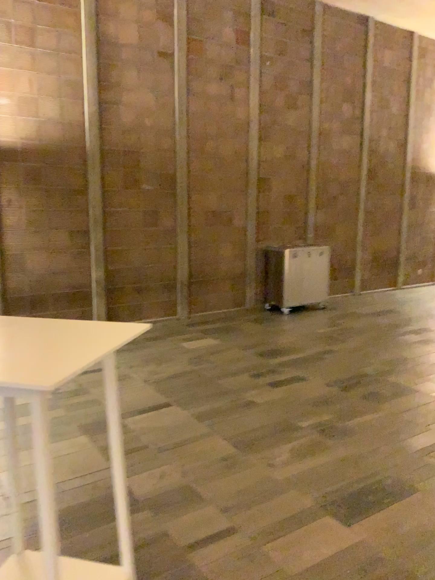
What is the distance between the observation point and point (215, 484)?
2748 mm

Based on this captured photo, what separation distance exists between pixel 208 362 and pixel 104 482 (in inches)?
89.4

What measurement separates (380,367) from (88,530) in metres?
3.33

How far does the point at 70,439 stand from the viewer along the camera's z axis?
323cm

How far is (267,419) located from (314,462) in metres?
0.68

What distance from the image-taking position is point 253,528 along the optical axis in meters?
2.38

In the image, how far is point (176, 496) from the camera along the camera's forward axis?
2.63 metres

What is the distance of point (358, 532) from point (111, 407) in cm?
151

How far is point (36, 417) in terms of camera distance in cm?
117

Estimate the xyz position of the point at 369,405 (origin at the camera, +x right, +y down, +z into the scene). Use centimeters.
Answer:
(123, 95, 391)

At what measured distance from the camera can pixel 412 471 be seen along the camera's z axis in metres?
2.92

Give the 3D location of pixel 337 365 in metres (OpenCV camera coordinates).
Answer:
(1.20, 0.77, 4.84)

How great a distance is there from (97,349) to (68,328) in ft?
0.80

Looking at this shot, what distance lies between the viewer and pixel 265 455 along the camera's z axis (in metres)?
3.09

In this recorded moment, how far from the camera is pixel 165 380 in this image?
443cm

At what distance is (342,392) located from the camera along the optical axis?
4.18 m

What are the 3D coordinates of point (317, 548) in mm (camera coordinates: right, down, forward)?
(461, 1213, 2238)

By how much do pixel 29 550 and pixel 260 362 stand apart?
3334 millimetres
